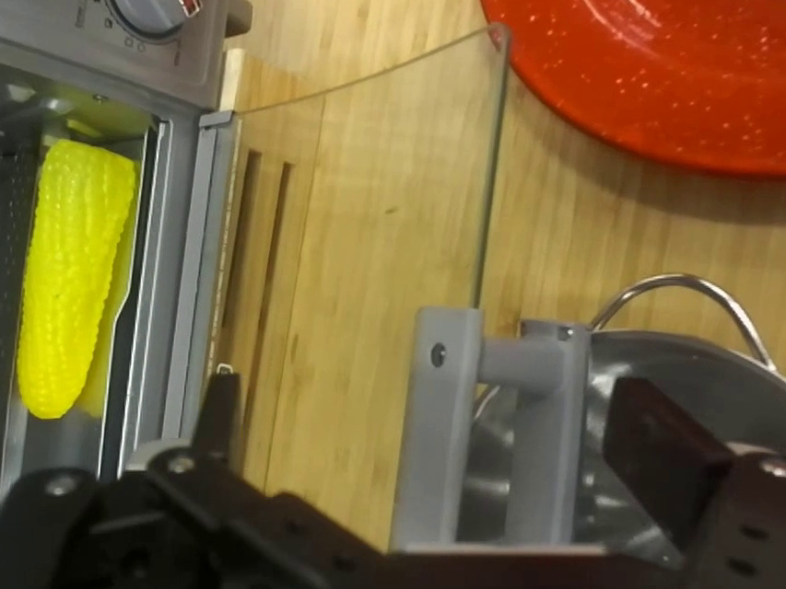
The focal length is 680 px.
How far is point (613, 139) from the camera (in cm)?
23.7
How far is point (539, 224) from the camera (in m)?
0.275
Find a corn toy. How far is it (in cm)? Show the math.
Position in the image: (74, 276)
Edge pixels: (52, 418), (94, 146)
Span in pixels = √((94 − 52)² + (418 − 146)²) = 275 px
Real span ≈ 15.8 cm
Distance from the camera = focal length × real span ÷ span in pixels = 680 × 15.8 ÷ 275 = 39.1 cm
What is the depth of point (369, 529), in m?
0.317
